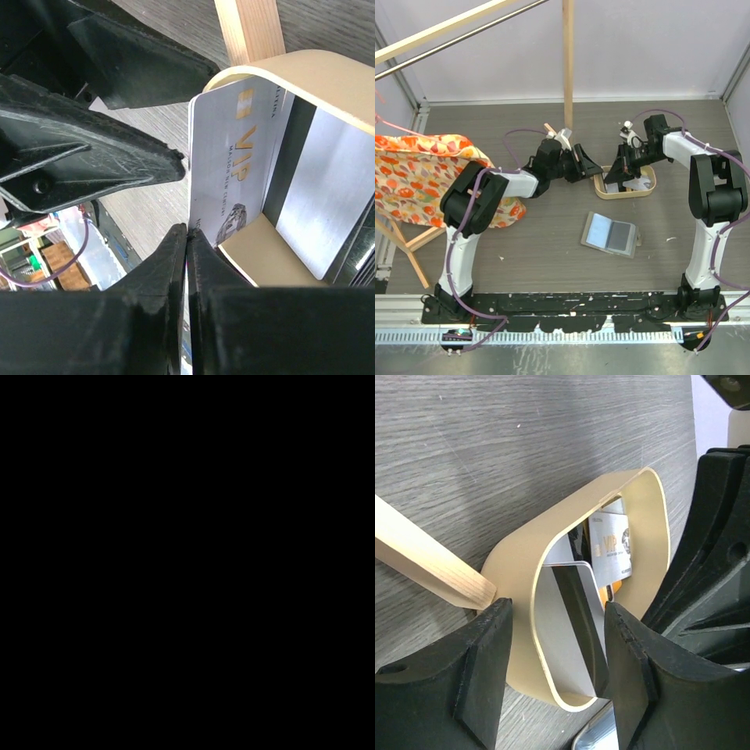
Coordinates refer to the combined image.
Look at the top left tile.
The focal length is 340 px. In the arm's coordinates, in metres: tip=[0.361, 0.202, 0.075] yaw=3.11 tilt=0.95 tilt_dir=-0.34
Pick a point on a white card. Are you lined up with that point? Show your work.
White card: at (229, 164)
Spot straight below the gripper: (228, 211)
Gap right in the image: about 0.004 m
Gap up in the image: about 0.029 m
Image right, in the arm's axes = (cos(yaw), sin(yaw)) = (cos(3.11), sin(3.11)) = (-1.000, 0.032)
Image up, in the arm's axes = (-sin(yaw), cos(yaw)) = (-0.032, -1.000)
Move = gap right * image right + gap up * image up = 0.004 * (-1.000, 0.032) + 0.029 * (-0.032, -1.000) = (-0.005, -0.029) m
Target = tip + move = (0.361, 0.202) + (-0.005, -0.029) = (0.356, 0.173) m
Length of the move = sqrt((-0.005)^2 + (-0.029)^2) = 0.029 m
Lined up (within 0.02 m)? 0.029 >= 0.02, so no
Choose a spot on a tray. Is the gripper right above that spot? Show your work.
Tray: at (365, 94)
Spot straight below the gripper: (228, 211)
Gap right in the image: about 0.044 m
Gap up in the image: about 0.068 m
Image right, in the arm's axes = (cos(yaw), sin(yaw)) = (cos(3.11), sin(3.11)) = (-1.000, 0.032)
Image up, in the arm's axes = (-sin(yaw), cos(yaw)) = (-0.032, -1.000)
Move = gap right * image right + gap up * image up = 0.044 * (-1.000, 0.032) + 0.068 * (-0.032, -1.000) = (-0.046, -0.067) m
Target = tip + move = (0.361, 0.202) + (-0.046, -0.067) = (0.315, 0.135) m
Length of the move = sqrt((-0.046)^2 + (-0.067)^2) = 0.081 m
Lined up (within 0.02 m)? 0.081 >= 0.02, so no
